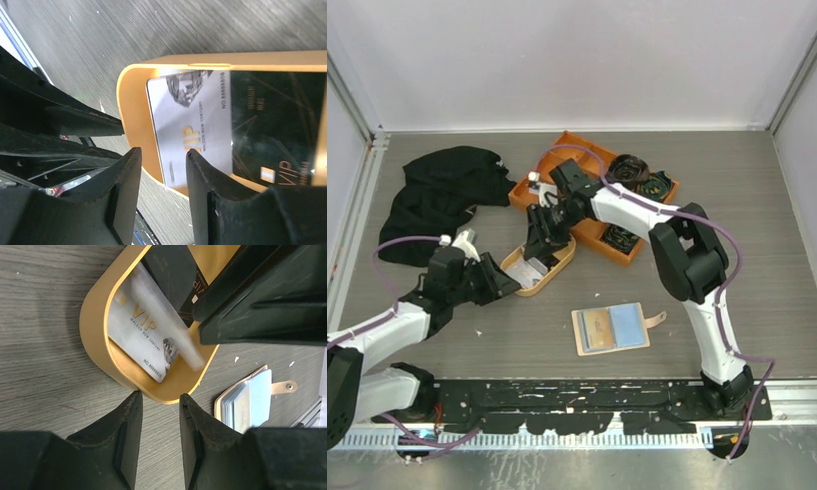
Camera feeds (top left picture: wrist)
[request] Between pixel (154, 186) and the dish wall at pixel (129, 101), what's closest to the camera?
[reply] The dish wall at pixel (129, 101) sits closer.
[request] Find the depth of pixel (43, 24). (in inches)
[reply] Looks like 13.8 in.
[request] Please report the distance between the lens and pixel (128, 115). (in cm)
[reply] Depth: 18.4 cm.
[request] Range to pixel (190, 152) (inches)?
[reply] Somewhere near 5.1 in.
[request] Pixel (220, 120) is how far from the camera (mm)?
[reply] Around 156 mm.
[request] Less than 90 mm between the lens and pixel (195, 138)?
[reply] no
